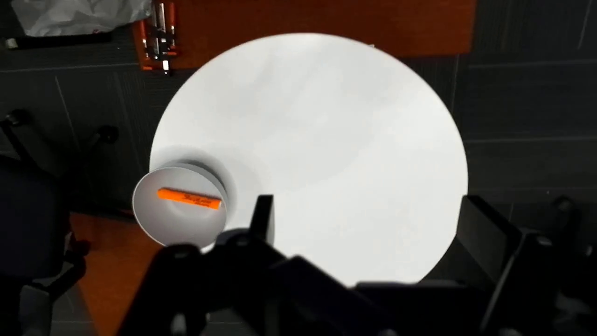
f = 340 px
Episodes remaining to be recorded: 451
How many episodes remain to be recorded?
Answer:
451 episodes
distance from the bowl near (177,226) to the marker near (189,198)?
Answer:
2.7 inches
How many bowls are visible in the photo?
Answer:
There is one bowl visible.
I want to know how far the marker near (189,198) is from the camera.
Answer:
25.9 inches
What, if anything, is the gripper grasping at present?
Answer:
The gripper does not appear to be grasping anything.
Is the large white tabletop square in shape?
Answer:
No, the large white tabletop is round.
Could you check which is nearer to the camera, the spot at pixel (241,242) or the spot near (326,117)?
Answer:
The spot at pixel (241,242)
